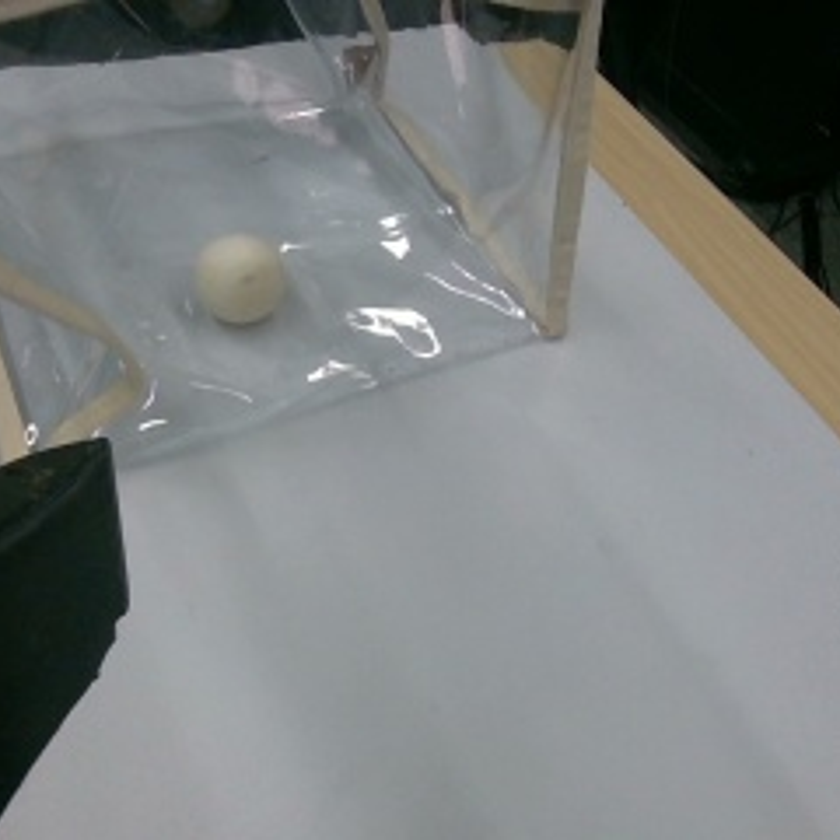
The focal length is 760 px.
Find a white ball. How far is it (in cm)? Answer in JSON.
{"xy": [239, 267], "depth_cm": 32.4}
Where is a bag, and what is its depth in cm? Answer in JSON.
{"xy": [243, 190], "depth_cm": 39.6}
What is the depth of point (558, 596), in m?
0.29
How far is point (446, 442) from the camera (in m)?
0.32
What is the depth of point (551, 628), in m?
0.28
